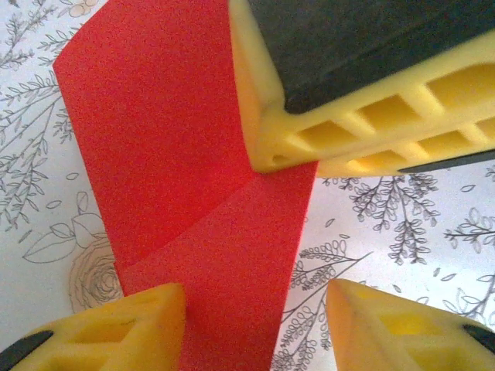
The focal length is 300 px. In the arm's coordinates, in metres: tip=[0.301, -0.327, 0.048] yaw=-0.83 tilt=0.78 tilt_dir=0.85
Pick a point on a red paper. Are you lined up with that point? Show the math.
Red paper: at (145, 73)
Going straight down, the gripper lands at: (255, 296)
Offset right in the image ≈ -0.049 m
Offset up in the image ≈ 0.093 m
Image right, in the arm's axes = (cos(yaw), sin(yaw)) = (cos(-0.83), sin(-0.83)) = (0.675, -0.738)
Image up, in the arm's axes = (-sin(yaw), cos(yaw)) = (0.738, 0.675)
Move = offset right * image right + offset up * image up = -0.049 * (0.675, -0.738) + 0.093 * (0.738, 0.675) = (0.036, 0.099) m
Goal = tip + move = (0.301, -0.327) + (0.036, 0.099) = (0.337, -0.228) m
Distance to move = sqrt(0.036^2 + 0.099^2) = 0.105 m
Lined up (within 0.02 m)? 0.105 >= 0.02, so no
